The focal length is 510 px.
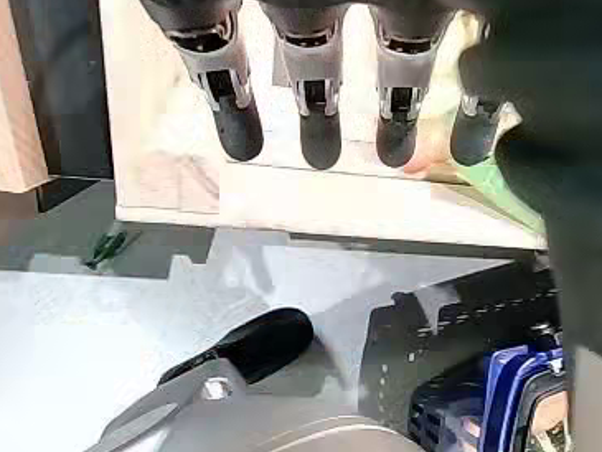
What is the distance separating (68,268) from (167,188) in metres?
0.477

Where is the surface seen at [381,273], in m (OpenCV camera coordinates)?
(0.110, 0.064, 0.689)

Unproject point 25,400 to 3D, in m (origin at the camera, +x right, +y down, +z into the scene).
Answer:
(-0.316, 0.204, 0.626)

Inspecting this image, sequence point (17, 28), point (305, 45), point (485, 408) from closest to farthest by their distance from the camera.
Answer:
point (305, 45)
point (17, 28)
point (485, 408)

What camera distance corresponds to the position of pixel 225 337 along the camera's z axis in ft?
2.132

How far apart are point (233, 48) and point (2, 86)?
0.147 m

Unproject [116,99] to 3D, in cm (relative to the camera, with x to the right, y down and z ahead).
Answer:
(-6.9, -4.7, 21.3)

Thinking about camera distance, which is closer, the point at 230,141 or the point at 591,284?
the point at 591,284

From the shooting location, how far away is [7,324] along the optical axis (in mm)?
636

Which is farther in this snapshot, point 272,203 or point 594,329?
point 272,203

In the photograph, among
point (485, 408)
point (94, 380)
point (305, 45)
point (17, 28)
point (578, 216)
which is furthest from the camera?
point (94, 380)

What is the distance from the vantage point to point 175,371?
2.053 feet

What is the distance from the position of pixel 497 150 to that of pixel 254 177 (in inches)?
8.10

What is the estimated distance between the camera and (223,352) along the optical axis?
62.2 cm

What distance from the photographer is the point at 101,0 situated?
7.80 inches

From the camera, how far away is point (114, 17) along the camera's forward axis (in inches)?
7.98

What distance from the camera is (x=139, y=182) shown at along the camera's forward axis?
22.7cm

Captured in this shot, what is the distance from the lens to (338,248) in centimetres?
68.8

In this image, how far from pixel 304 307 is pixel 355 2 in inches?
23.91

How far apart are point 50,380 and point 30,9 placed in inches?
20.30

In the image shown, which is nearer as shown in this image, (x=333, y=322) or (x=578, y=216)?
(x=578, y=216)

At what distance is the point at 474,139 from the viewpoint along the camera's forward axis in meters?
0.149

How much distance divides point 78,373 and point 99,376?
2.4 centimetres
